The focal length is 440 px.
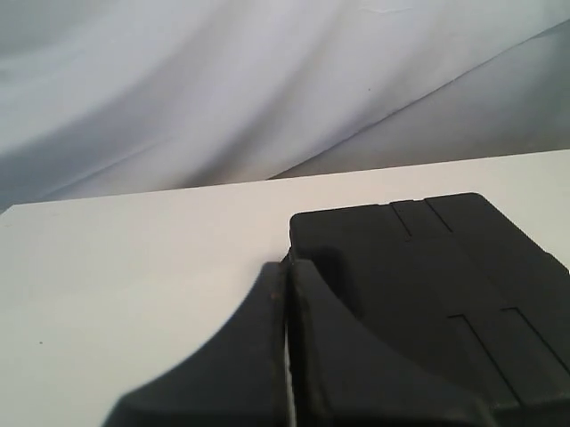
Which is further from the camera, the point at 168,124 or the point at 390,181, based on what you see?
the point at 168,124

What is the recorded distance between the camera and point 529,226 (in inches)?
19.88

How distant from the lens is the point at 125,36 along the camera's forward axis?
0.83 m

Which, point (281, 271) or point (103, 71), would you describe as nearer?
point (281, 271)

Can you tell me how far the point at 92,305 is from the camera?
46.6 cm

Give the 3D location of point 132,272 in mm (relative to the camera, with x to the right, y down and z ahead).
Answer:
(-176, 92, 513)

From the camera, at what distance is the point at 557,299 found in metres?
0.30

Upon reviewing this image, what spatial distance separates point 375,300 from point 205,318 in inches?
7.27

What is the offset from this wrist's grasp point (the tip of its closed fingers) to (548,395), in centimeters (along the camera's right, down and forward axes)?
(13.7, 7.4, 11.3)

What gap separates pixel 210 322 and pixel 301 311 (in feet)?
1.15

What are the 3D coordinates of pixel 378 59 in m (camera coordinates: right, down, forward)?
(0.187, -0.266, 0.870)

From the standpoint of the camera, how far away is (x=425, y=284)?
0.33 meters

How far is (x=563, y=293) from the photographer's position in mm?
304

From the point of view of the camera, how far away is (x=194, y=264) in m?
0.51

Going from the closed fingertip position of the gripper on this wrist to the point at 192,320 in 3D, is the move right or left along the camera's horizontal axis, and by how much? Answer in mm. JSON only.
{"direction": "left", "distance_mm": 89}

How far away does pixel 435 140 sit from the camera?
3.130 ft

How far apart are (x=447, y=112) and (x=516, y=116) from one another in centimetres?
14.6

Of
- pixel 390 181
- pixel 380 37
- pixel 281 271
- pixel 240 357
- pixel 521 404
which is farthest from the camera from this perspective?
pixel 380 37

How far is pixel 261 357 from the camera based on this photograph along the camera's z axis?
0.07 meters

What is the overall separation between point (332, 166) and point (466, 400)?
0.93 metres

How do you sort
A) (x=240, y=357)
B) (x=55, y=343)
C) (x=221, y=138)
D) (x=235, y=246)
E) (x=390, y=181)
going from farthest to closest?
(x=221, y=138) → (x=390, y=181) → (x=235, y=246) → (x=55, y=343) → (x=240, y=357)

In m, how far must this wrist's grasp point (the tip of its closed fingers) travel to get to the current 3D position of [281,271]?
0.02

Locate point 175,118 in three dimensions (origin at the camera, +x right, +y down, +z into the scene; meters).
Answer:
(-0.223, -0.156, 0.911)

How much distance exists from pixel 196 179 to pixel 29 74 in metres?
0.38

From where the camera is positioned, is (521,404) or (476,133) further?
(476,133)

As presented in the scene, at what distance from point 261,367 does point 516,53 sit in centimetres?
98.2

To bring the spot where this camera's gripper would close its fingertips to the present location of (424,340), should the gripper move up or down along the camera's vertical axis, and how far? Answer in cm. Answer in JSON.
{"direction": "down", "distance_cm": 6.1}
